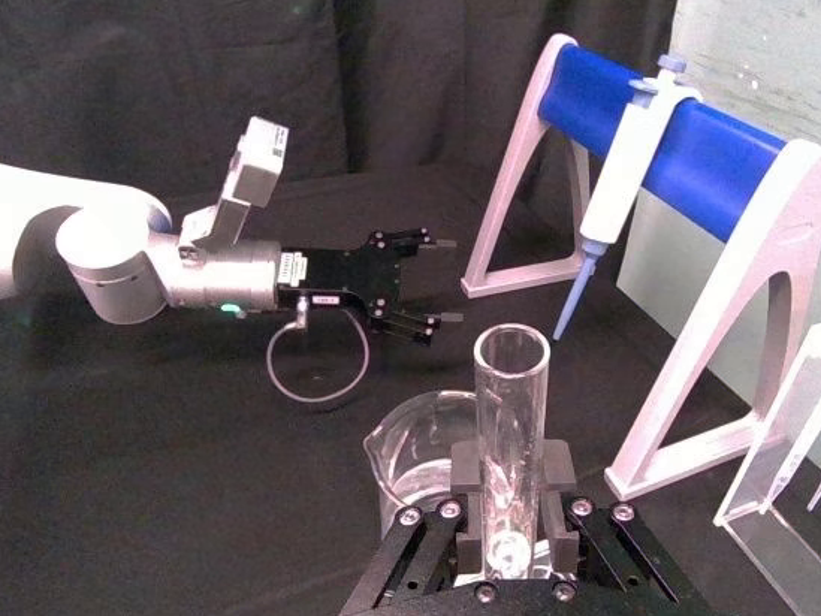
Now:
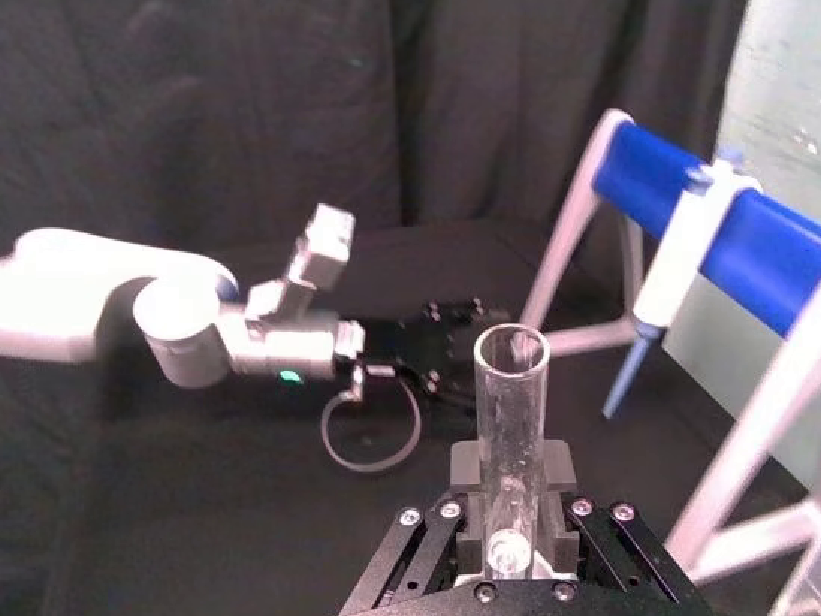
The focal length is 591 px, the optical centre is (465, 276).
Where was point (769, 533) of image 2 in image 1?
[711, 443]
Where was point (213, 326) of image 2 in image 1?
[143, 254]
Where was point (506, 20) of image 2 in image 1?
out of view
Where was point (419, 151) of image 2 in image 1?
[363, 93]
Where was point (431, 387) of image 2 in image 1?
[378, 314]
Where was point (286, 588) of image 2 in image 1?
[233, 519]
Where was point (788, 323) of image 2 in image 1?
[729, 226]
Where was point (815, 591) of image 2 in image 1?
[756, 492]
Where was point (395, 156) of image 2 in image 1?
[338, 97]
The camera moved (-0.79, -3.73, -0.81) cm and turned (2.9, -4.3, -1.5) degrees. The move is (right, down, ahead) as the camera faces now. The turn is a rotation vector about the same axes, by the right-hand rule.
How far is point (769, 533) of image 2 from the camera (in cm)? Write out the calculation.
In image 1: (711, 443)
Lens distortion: small
Without the rotation = (711, 443) rotated by (-2.9, 4.3, 1.5) degrees = (764, 490)
Disparity in y = 490 - 533 = -43 px
Pixels from centre = 490 - 276 = 214 px
Depth = (focal length * move down - pixels from centre * move ahead) / disparity = (591 * (-3.73) - 214 * (-0.81)) / (-43) = (-2204.43 - (-173.34)) / (-43) = -2031.09 / (-43) = 47.2 cm
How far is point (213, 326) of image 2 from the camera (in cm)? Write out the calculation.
In image 1: (143, 254)
Lens distortion: small
Without the rotation = (143, 254) rotated by (-2.9, 4.3, 1.5) degrees = (199, 277)
Disparity in y = 277 - 326 = -49 px
Pixels from centre = 277 - 276 = 1 px
Depth = (focal length * move down - pixels from centre * move ahead) / disparity = (591 * (-3.73) - 1 * (-0.81)) / (-49) = (-2204.43 - (-0.81)) / (-49) = -2203.62 / (-49) = 45.0 cm
